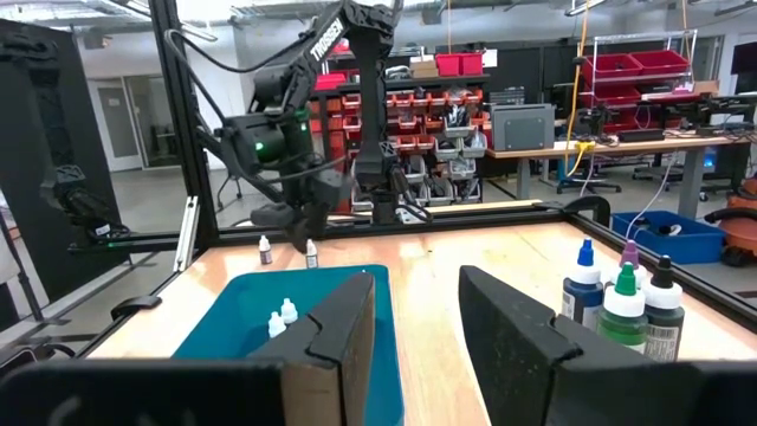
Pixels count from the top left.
[INFO] Euclidean distance to the bottle at <621, 324> from fingertips: 26.4cm
[INFO] the white cap at <288, 308> left/right from fingers: 12.4cm to the left
[INFO] the white cap at <288, 308> vert. offset from the gripper's centerline, wrist cam: 20.5cm down
